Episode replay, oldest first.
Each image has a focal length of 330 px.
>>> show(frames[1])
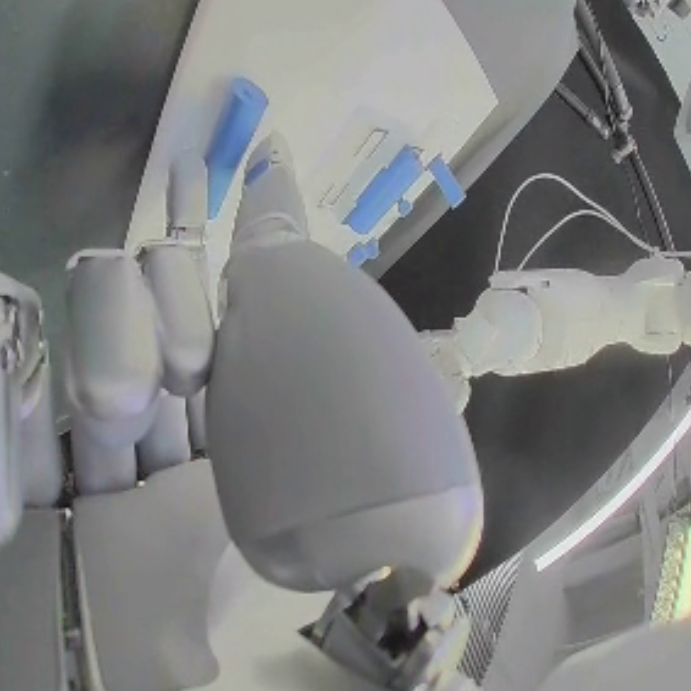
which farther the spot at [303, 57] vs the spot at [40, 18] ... the spot at [303, 57]
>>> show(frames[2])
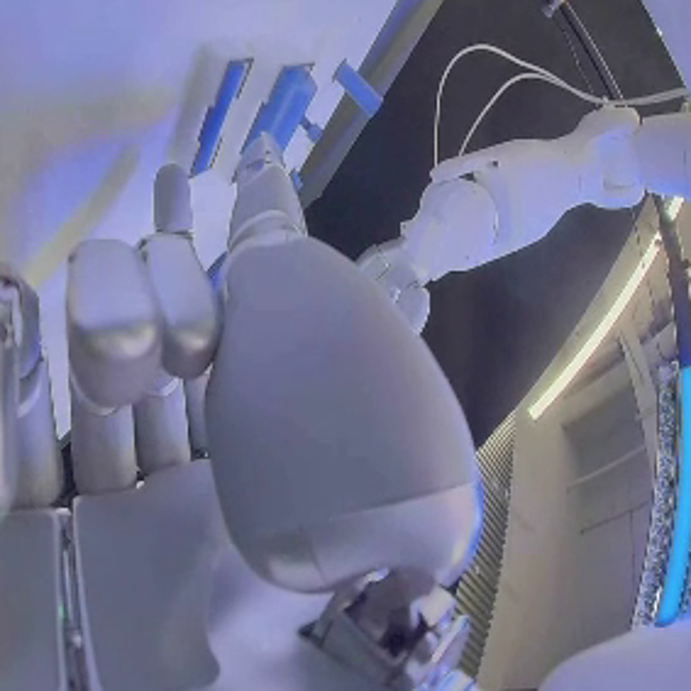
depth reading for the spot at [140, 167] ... 109 mm
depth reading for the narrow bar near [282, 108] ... 141 mm
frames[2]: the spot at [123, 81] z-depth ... 71 mm
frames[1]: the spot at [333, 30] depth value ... 103 mm
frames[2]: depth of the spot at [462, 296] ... 1016 mm
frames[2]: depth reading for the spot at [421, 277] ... 400 mm
